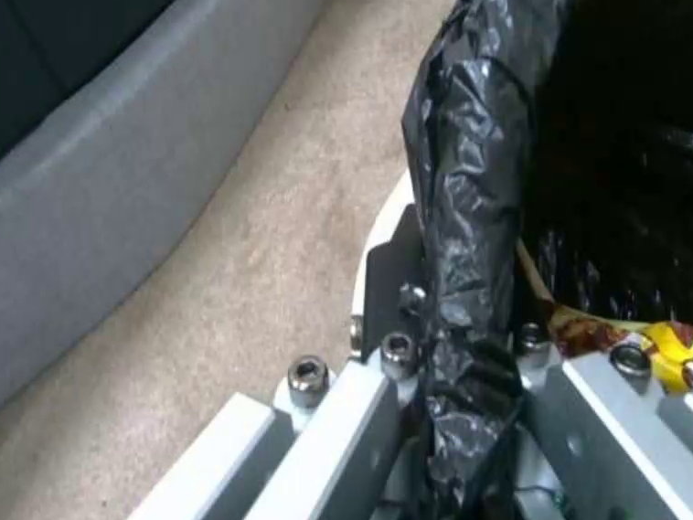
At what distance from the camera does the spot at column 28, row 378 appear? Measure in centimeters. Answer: 50.9 cm.
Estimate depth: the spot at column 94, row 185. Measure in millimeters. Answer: 470 mm.
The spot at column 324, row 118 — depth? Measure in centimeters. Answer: 65.4 cm.
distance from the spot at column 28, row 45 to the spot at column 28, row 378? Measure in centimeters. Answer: 27.0 cm.
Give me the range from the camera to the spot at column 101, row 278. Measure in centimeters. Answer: 51.3 cm.
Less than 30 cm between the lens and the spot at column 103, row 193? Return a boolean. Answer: False
